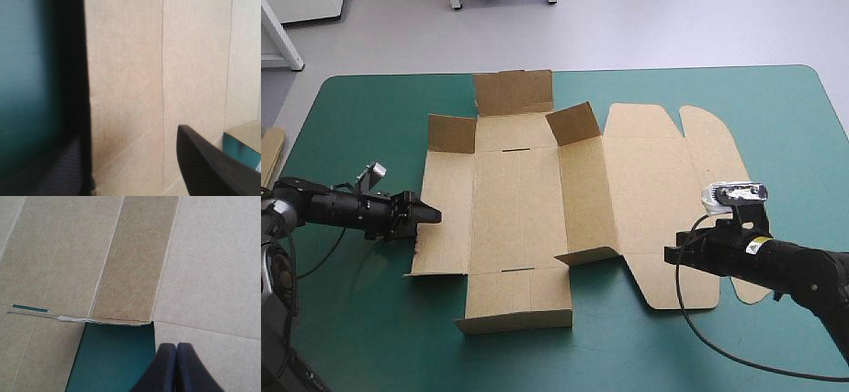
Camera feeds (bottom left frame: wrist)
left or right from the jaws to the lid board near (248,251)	right
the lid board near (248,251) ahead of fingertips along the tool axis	0.176m
